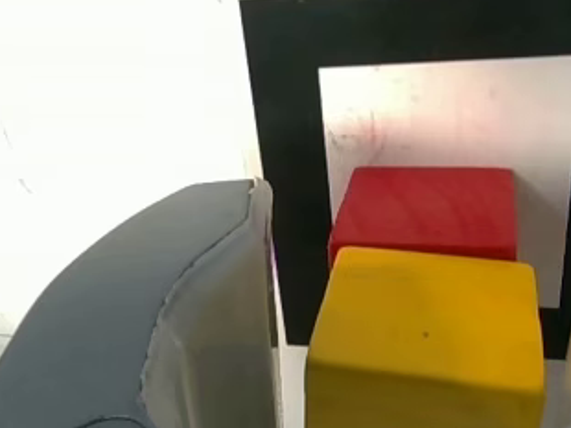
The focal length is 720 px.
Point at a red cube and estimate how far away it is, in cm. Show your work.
Position in the image: (454, 211)
Edge pixels: (338, 215), (515, 211)
Span in the image = √((515 − 338)² + (215 − 211)²) = 177 px
True span ≈ 4.0 cm
Distance = focal length × true span / span in the image = 720 × 4.0 / 177 = 16.3 cm
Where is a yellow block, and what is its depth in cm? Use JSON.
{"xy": [457, 386], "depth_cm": 11.7}
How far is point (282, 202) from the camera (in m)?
0.201
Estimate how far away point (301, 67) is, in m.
0.180
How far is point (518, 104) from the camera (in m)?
0.171
